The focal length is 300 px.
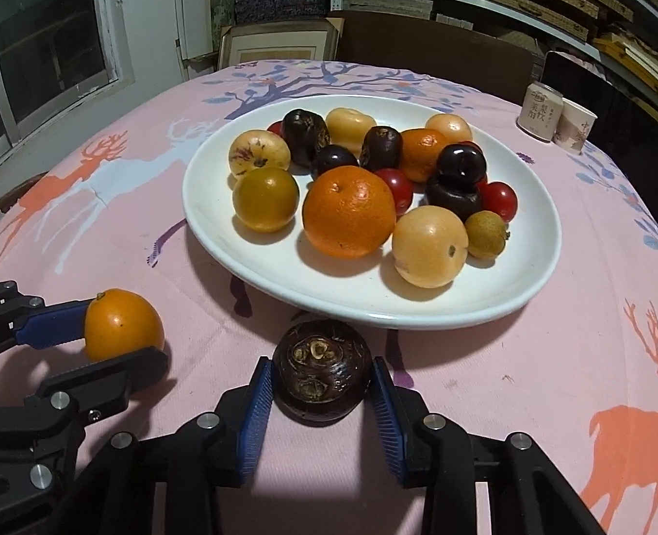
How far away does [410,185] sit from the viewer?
0.173 meters

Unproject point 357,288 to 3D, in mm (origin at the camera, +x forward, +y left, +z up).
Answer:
(149, -14, -10)

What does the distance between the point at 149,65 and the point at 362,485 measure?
1.612m

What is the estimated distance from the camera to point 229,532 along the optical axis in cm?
7.7

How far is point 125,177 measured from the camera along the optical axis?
0.231 metres

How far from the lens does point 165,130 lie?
296mm

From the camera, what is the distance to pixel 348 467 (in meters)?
0.099

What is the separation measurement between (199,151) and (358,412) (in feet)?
0.630

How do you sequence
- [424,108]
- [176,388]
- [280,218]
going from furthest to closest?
1. [424,108]
2. [280,218]
3. [176,388]

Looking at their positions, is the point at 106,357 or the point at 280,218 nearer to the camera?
the point at 106,357

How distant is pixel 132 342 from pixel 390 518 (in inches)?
4.81

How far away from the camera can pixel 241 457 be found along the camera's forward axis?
2.55 inches

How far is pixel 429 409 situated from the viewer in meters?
0.116

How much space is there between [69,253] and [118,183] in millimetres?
90

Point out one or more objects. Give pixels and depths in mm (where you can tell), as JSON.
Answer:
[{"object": "yellow-green fruit", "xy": [265, 198], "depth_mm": 149}, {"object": "paper cup", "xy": [574, 126]}, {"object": "wide white plate", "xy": [530, 231], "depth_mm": 167}, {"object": "pale peach-coloured fruit", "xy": [430, 246], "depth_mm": 130}, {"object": "dark brown wrinkled fruit", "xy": [321, 376], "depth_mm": 104}, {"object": "can", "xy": [538, 112], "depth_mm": 331}]

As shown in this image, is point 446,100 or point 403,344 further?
point 446,100

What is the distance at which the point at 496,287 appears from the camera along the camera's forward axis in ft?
0.457

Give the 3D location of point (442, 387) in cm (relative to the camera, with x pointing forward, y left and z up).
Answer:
(12.3, -5.3, -5.4)
